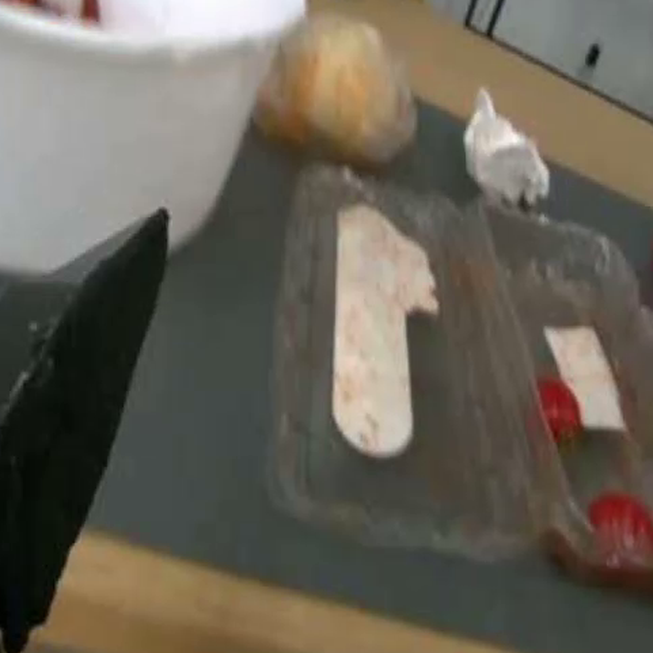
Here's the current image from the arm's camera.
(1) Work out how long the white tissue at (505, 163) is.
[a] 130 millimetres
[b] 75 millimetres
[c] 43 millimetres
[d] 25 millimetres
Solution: b
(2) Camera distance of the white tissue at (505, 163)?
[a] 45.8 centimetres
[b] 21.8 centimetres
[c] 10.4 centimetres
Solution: a
